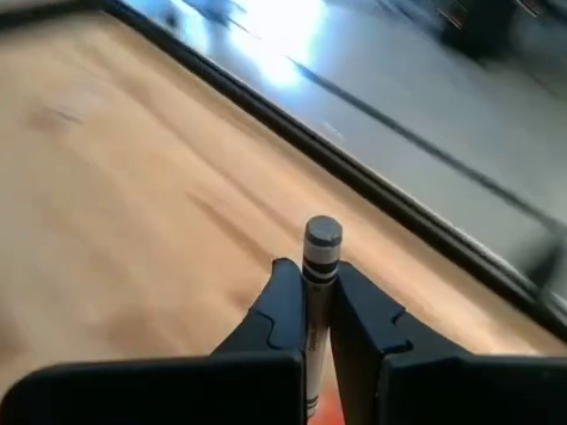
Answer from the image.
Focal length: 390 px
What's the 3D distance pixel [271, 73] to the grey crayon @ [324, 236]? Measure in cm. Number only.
232

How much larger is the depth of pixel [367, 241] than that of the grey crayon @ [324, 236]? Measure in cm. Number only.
30

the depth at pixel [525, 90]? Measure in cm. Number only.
240

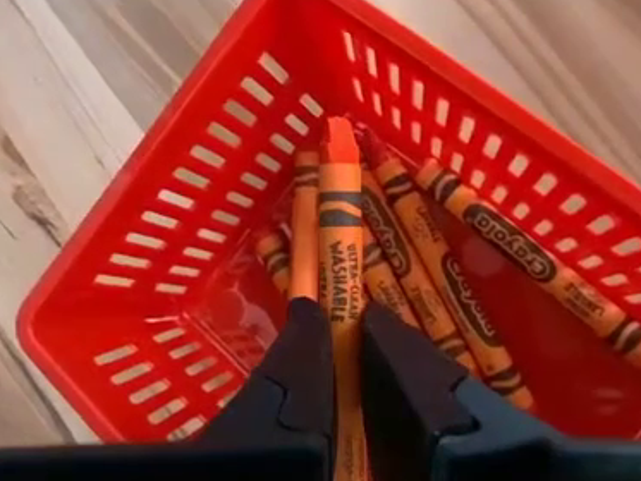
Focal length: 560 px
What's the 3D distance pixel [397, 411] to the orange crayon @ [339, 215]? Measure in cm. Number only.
4

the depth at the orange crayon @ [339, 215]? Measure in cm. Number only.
10

